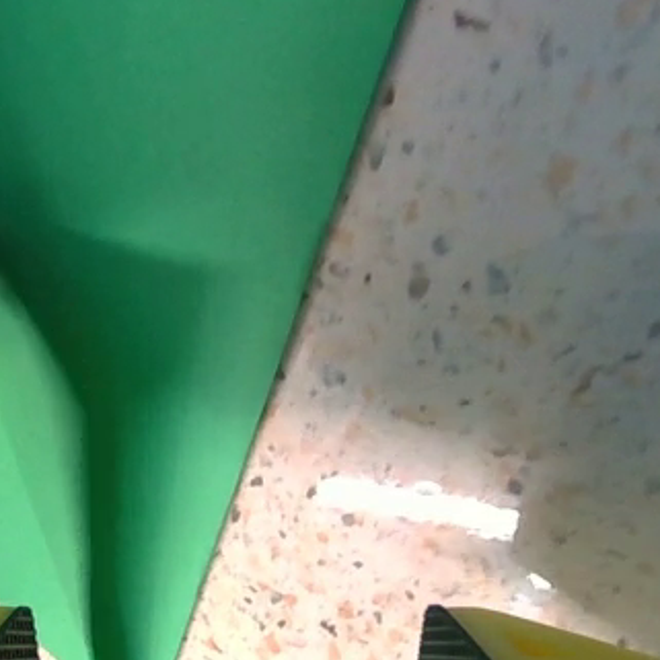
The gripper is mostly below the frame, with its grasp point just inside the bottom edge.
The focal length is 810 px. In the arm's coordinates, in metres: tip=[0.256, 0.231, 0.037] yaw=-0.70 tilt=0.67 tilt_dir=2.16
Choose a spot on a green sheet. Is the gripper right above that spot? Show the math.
Green sheet: pixel (153, 29)
Going straight down, the gripper lands at: (355, 540)
Error right in the image ≈ -0.034 m
Error up in the image ≈ 0.071 m
Image right, in the arm's axes = (cos(yaw), sin(yaw)) = (cos(-0.70), sin(-0.70)) = (0.765, -0.644)
Image up, in the arm's axes = (-sin(yaw), cos(yaw)) = (0.644, 0.765)
Move = error right · image right + error up · image up = -0.034 · (0.765, -0.644) + 0.071 · (0.644, 0.765) = (0.020, 0.076) m
Goal = tip + move = (0.256, 0.231) + (0.020, 0.076) = (0.276, 0.307) m
Length of the move = √(0.020² + 0.076²) = 0.079 m
Lined up (within 0.02 m)? 0.079 ≥ 0.02, so no
